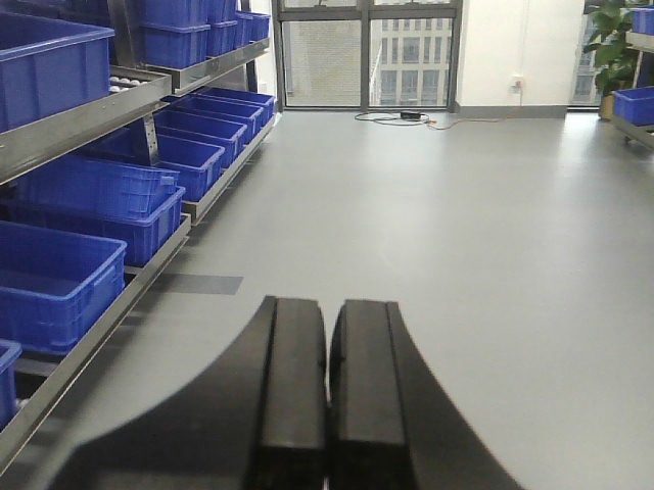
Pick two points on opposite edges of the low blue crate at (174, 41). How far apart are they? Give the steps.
Real size ≈ 14.4 cm
Endpoints: (174, 67), (175, 28)
Size in pixels = √((175 - 174)² + (67 - 28)²) = 39 px
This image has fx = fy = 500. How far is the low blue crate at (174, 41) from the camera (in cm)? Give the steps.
Depth = focal length · real size / size in pixels = 500 · 14.4 / 39 = 184.6 cm
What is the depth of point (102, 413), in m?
1.356
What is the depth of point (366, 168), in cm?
320.8
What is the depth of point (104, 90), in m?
1.431
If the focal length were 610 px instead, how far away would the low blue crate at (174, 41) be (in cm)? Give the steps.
Depth = focal length · real size / size in pixels = 610 · 14.4 / 39 = 225.2 cm
